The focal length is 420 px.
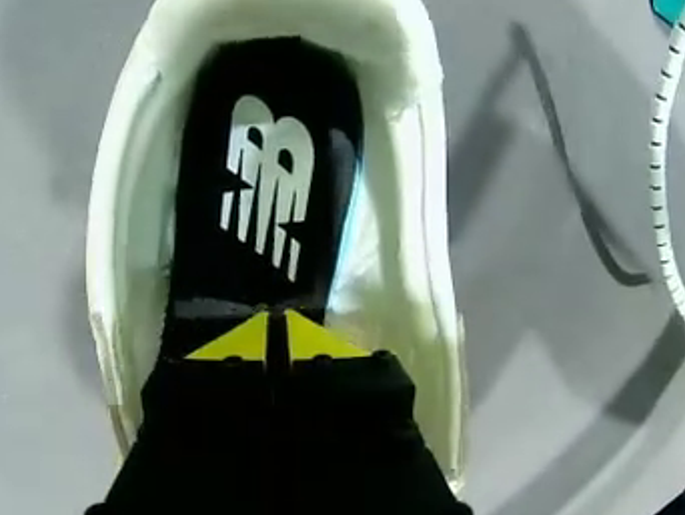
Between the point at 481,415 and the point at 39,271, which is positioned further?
the point at 481,415

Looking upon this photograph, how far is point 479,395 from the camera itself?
235mm

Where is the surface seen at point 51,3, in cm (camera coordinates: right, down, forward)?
(-12.2, -10.2, 12.4)

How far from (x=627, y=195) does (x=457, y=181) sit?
140 millimetres

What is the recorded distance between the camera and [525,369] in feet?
0.789

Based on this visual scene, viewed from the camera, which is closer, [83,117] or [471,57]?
[83,117]

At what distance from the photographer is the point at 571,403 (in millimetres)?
268

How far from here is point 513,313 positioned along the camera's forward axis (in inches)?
8.84

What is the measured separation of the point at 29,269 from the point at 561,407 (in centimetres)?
33.2

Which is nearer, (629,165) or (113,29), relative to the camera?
(113,29)

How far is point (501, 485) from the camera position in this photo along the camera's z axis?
0.273m

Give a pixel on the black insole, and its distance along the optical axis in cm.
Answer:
(263, 181), 11.8 cm

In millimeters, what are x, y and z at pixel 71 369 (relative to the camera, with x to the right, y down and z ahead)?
(-125, 61, 170)

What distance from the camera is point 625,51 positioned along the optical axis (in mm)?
208

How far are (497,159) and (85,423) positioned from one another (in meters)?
0.246

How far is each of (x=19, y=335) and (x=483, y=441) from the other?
0.886 ft

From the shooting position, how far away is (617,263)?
24.4cm

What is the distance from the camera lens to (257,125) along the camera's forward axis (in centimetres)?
11.4
